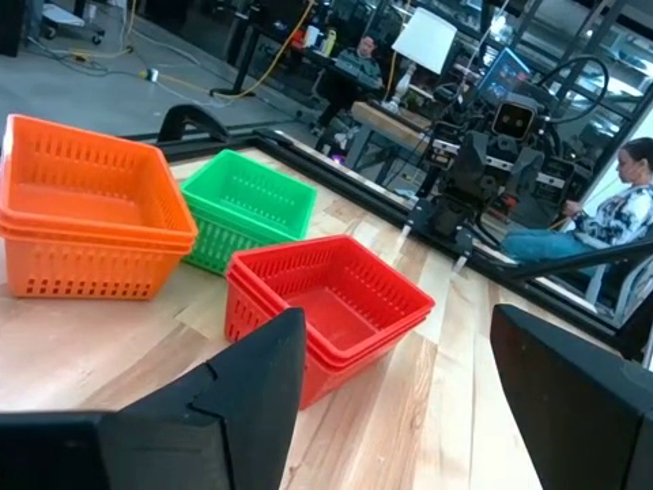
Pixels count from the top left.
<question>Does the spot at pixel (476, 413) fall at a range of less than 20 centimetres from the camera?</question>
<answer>Nope</answer>
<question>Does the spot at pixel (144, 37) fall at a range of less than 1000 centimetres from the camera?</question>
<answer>Yep</answer>
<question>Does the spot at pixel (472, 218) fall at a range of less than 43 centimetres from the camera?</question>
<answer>Nope</answer>
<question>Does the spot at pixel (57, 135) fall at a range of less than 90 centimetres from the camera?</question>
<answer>Yep</answer>
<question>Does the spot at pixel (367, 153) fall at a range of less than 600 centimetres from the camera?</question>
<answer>Yep</answer>
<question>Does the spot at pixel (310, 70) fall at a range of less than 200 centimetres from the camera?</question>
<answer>Nope</answer>
